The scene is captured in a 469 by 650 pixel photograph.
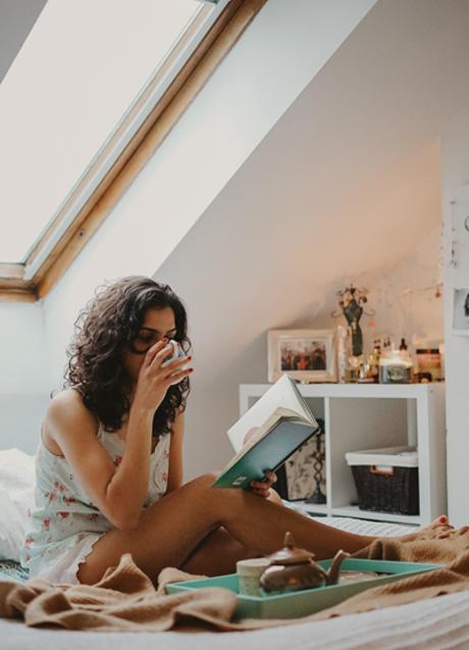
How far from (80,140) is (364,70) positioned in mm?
1008

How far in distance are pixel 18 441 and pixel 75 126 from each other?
113 centimetres

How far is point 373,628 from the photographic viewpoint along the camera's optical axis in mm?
1296

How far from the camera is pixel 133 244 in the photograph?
3256 millimetres

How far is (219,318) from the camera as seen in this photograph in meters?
3.60

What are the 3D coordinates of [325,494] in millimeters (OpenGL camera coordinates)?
(348, -645, -3701)

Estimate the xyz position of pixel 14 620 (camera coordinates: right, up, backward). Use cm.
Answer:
(-32, -43, -140)

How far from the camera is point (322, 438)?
376 cm

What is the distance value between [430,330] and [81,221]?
1429mm

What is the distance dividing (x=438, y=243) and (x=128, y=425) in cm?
210

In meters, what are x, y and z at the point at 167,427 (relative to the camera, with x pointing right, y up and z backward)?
(-0.16, -0.24, -2.30)

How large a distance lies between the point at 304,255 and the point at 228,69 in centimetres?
86

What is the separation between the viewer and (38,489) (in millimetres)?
2152

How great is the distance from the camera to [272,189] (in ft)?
10.2

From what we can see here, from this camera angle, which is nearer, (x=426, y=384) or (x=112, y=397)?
(x=112, y=397)

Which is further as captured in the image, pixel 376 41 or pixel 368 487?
pixel 368 487

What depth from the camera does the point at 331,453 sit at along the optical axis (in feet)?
11.8

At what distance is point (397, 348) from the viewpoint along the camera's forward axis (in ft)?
12.8

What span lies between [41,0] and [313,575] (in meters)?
1.50

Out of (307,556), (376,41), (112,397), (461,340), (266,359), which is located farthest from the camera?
(266,359)

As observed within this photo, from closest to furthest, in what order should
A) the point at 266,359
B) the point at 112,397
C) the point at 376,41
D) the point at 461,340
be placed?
the point at 112,397 → the point at 376,41 → the point at 461,340 → the point at 266,359

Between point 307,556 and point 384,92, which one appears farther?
point 384,92

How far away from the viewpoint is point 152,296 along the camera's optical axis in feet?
7.13
